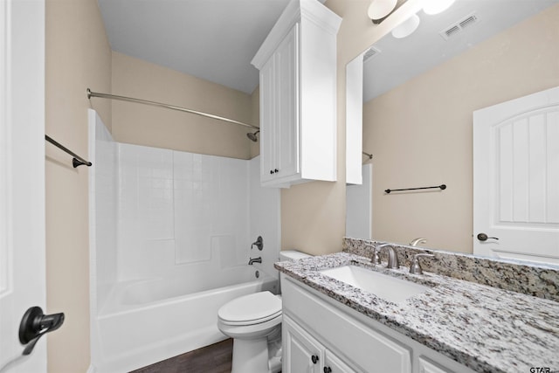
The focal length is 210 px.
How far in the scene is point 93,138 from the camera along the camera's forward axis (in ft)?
4.75

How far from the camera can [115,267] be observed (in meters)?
2.01

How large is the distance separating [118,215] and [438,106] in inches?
105

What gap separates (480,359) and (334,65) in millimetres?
1628

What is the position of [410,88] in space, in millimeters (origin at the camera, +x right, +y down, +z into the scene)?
(665, -495, 1083)

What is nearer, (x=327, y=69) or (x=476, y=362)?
(x=476, y=362)

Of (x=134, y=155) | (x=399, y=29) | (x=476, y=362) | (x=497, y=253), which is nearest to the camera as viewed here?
(x=476, y=362)

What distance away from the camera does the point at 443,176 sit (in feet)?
3.12

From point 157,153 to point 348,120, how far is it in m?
2.00

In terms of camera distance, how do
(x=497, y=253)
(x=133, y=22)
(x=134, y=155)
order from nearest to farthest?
(x=497, y=253), (x=133, y=22), (x=134, y=155)

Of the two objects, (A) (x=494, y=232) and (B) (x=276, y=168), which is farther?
(B) (x=276, y=168)

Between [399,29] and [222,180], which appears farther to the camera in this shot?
[222,180]

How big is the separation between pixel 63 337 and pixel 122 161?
5.31 feet

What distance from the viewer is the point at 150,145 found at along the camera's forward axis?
7.69 ft

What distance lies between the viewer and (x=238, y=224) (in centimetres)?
280

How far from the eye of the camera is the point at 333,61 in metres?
1.51

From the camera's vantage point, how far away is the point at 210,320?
177cm

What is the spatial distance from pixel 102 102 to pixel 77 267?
4.35ft

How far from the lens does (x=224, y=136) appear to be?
9.22 feet

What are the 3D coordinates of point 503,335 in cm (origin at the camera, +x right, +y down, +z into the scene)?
(53, 35, 51)

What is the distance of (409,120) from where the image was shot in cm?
109

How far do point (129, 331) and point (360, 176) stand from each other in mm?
1905

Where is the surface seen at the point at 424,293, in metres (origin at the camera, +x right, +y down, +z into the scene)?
(0.51, 0.38, 0.76)
